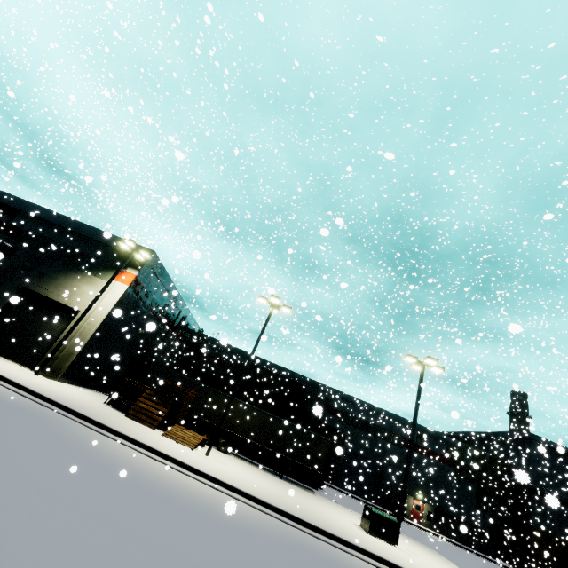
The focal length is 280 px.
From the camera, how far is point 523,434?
131ft

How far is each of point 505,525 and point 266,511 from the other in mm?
46849

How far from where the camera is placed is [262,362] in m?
41.2

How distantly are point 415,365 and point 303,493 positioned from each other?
35.9 ft

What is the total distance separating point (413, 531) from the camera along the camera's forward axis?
27.2m

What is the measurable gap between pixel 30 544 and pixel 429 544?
97.5ft

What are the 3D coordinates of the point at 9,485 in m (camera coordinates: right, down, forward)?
(-4.91, 3.61, 5.08)

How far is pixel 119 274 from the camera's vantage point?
22109mm

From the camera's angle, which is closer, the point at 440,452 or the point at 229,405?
the point at 229,405

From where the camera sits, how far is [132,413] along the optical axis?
54.3 feet

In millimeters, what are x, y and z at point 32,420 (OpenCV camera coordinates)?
(-8230, 4456, 9289)

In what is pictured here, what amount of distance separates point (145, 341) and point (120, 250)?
9318mm

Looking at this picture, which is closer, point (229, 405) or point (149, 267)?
point (229, 405)

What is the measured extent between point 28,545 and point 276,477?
18910 millimetres

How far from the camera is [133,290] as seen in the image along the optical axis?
73.4ft

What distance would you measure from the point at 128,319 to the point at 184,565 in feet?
71.0

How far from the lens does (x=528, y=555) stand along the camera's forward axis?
3381 cm

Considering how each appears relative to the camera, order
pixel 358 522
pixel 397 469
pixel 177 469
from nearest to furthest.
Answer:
pixel 177 469
pixel 358 522
pixel 397 469

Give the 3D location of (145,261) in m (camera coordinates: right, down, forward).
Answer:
(-10.97, -1.80, 22.58)

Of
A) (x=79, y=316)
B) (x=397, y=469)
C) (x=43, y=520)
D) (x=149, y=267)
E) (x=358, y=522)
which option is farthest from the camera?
(x=397, y=469)

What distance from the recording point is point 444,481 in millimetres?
36312

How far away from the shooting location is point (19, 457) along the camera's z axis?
632 centimetres

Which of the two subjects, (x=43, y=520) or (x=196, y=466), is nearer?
(x=43, y=520)
